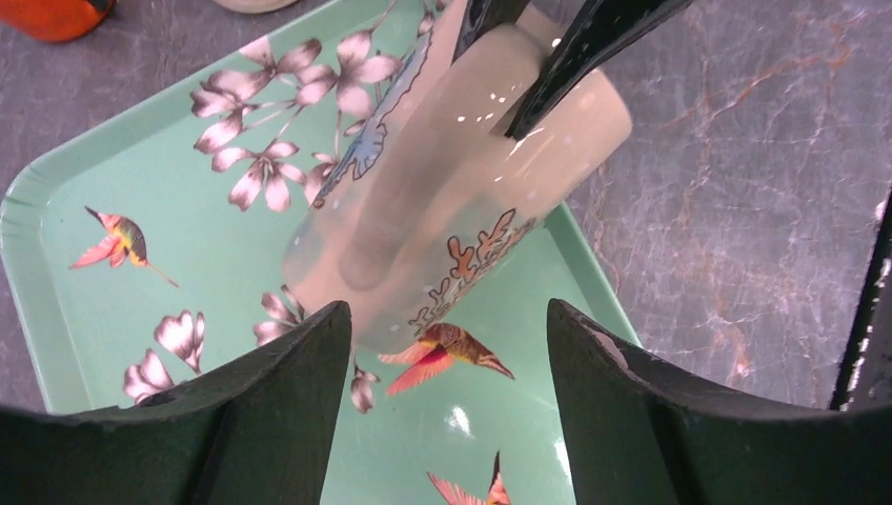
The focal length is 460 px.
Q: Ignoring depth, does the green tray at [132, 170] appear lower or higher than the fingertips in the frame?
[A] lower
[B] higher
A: B
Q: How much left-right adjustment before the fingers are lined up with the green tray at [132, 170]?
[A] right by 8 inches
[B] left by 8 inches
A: B
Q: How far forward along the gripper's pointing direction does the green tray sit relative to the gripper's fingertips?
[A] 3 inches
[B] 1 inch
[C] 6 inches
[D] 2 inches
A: C
